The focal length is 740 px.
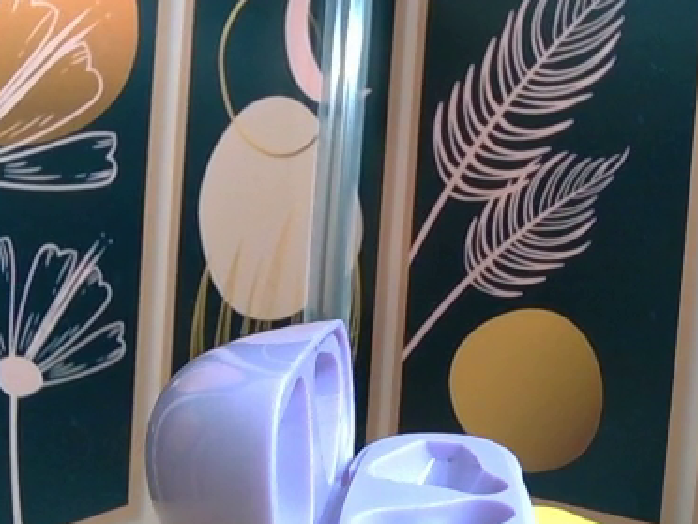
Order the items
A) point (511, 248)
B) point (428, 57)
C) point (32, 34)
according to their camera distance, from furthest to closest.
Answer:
point (428, 57)
point (511, 248)
point (32, 34)

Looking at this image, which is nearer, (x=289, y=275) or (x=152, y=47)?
(x=152, y=47)

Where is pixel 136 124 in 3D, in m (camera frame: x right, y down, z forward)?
(-0.187, -0.121, 0.679)

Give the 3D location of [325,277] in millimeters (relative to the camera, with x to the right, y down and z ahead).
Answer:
(-27, 19, 911)

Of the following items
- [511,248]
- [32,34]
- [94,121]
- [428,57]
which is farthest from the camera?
[428,57]

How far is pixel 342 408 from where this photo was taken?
0.293 ft

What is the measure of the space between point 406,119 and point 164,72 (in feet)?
0.971

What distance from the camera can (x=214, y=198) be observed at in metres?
0.769

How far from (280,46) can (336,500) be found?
2.641 feet

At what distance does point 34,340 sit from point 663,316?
0.573m

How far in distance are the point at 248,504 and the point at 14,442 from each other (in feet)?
1.991

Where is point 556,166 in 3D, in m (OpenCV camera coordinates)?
(0.222, -0.102, 0.779)

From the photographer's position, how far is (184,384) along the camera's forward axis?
7.1 cm

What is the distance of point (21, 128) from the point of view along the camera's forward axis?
1.937 ft

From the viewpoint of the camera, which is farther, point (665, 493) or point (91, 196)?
point (665, 493)

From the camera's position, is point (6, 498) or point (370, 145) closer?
point (6, 498)

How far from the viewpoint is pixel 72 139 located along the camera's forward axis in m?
0.628

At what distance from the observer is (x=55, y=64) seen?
0.611m

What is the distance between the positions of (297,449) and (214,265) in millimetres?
716

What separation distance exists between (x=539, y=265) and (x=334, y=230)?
0.255 m

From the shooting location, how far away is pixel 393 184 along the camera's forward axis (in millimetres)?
888

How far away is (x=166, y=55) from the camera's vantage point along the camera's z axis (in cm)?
70.2

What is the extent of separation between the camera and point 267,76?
32.31 inches
